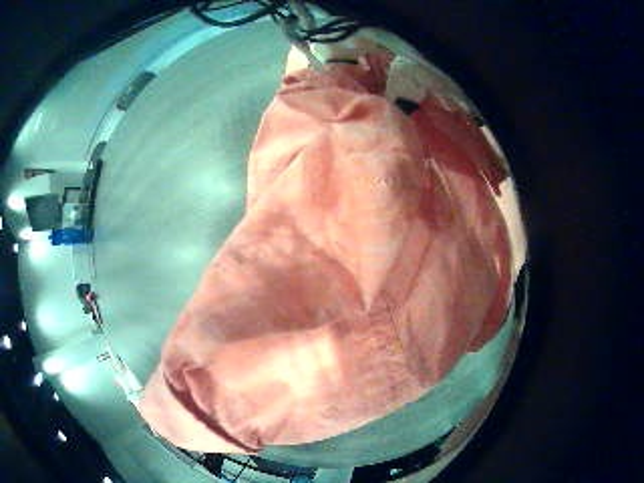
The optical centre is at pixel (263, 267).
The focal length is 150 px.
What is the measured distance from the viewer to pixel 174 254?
14.9 cm

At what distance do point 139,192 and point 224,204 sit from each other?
0.601ft

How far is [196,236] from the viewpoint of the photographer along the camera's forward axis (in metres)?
0.13

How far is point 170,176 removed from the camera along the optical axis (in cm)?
14.2

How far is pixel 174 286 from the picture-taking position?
0.510 feet

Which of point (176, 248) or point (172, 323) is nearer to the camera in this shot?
point (176, 248)

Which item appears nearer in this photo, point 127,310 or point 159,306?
point 159,306

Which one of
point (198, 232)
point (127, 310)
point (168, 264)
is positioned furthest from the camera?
point (127, 310)

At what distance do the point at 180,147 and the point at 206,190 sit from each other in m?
0.09

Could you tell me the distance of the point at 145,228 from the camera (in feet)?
0.56

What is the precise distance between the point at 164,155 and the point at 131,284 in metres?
0.22

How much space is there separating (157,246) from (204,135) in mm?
137

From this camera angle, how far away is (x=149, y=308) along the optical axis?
0.632 ft

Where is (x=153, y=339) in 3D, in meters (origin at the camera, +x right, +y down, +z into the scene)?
(-0.184, 0.122, 0.206)

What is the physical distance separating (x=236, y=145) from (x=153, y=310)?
0.23 metres

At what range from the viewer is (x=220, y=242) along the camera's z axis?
0.396ft

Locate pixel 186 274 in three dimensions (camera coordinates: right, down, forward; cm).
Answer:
(-7.7, 0.7, 14.4)

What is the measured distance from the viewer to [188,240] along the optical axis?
137 millimetres

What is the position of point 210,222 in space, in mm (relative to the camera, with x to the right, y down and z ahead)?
(-44, -39, 123)

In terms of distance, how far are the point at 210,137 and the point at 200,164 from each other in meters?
0.03

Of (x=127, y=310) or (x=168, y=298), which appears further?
(x=127, y=310)

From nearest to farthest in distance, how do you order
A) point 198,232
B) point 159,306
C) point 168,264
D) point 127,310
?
point 198,232
point 168,264
point 159,306
point 127,310

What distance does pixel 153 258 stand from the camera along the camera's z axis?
169 mm
